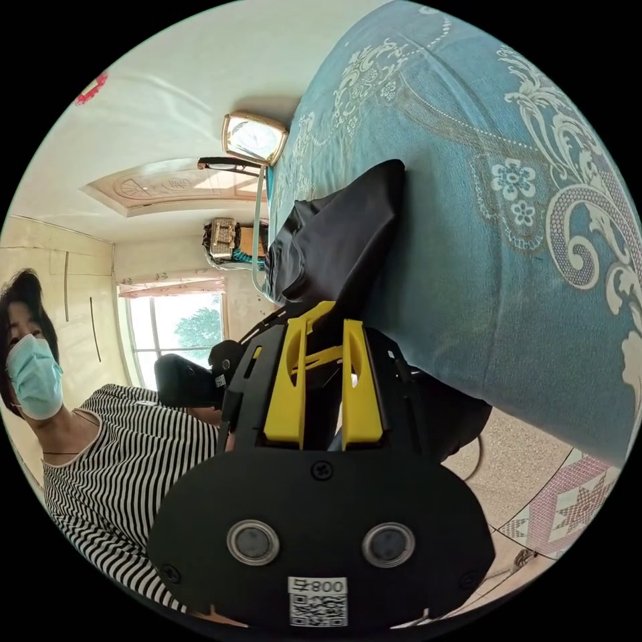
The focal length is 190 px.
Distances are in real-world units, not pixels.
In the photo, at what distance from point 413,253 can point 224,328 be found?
4114 mm

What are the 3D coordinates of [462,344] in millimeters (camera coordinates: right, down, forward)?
(135, 18, 152)

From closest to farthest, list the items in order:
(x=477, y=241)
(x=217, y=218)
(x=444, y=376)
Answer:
(x=477, y=241), (x=444, y=376), (x=217, y=218)

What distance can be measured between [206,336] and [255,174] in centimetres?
346.6

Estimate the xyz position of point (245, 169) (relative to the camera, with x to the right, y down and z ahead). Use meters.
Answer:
(-0.714, -1.429, 1.274)

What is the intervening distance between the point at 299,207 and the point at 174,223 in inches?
125.30

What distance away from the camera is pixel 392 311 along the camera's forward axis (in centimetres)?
23.9

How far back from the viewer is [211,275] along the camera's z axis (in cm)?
325.5

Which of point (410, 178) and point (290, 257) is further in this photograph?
point (290, 257)

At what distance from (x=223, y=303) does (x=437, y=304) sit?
13.174 ft

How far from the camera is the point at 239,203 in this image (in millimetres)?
2177

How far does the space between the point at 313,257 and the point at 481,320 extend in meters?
0.391

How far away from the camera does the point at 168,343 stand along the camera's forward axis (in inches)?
134.26

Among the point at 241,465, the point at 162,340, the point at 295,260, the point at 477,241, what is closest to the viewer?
the point at 241,465

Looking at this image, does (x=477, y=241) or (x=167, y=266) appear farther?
(x=167, y=266)

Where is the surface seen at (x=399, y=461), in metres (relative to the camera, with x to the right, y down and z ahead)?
(0.024, 0.042, 0.046)

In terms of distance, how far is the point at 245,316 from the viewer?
3793 millimetres

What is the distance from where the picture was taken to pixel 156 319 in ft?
10.294

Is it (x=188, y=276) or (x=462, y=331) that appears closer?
(x=462, y=331)

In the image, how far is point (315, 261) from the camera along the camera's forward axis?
1.430ft

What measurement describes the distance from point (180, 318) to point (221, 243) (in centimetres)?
211.2

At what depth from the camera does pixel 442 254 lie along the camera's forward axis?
0.165 meters

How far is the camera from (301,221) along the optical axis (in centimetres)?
54.5
